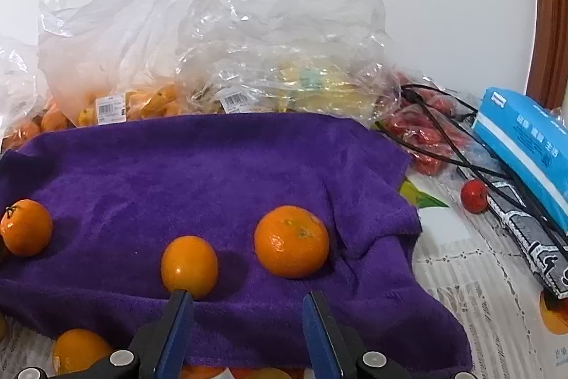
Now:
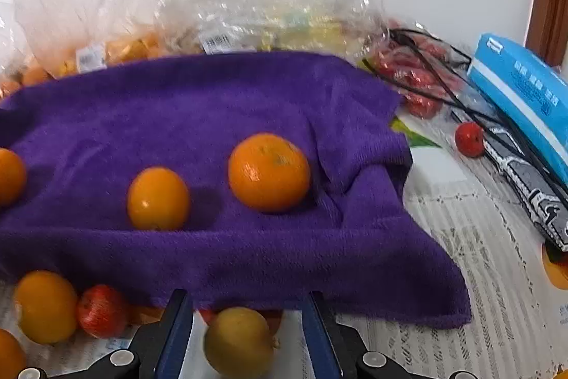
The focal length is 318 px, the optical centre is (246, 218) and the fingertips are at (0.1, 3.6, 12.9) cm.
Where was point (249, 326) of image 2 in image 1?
out of view
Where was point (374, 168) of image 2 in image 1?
[388, 238]
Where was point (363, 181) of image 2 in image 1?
[377, 250]
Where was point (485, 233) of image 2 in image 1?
[487, 288]
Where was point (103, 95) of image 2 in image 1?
[125, 149]
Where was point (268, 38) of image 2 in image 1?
[285, 100]
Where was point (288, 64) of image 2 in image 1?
[305, 125]
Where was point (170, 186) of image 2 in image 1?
[201, 254]
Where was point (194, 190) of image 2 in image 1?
[221, 255]
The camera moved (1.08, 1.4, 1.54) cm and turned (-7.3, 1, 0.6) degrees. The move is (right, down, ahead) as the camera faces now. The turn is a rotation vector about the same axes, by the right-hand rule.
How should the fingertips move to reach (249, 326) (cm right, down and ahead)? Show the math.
Match in image 1: out of view, so can't triangulate
Depth ≈ 10.8 cm
Right of the camera = (x - centre x) × depth / focal length = (249 - 246) × 10.8 / 318 = 0.1 cm
Down from the camera = (y - centre y) × depth / focal length = (326 - 218) × 10.8 / 318 = 3.7 cm
Offset = (right, down, depth) - fingertips = (0.1, 3.7, 10.8) - (0.1, 3.6, 12.9) = (0.0, 0.1, -2.1) cm
If I closed now, would that point be between the fingertips? yes
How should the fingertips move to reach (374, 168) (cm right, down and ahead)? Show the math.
Match in image 1: (388, 238)
Lens distortion: too large to triangulate
Depth ≈ 13.9 cm
Right of the camera ≈ 6.0 cm
Down from the camera ≈ -2.3 cm
Offset = (right, down, depth) - fingertips = (6.0, -2.3, 13.9) - (0.1, 3.6, 12.9) = (5.9, -5.9, 1.0) cm
If I closed now, would that point be between the fingertips? no
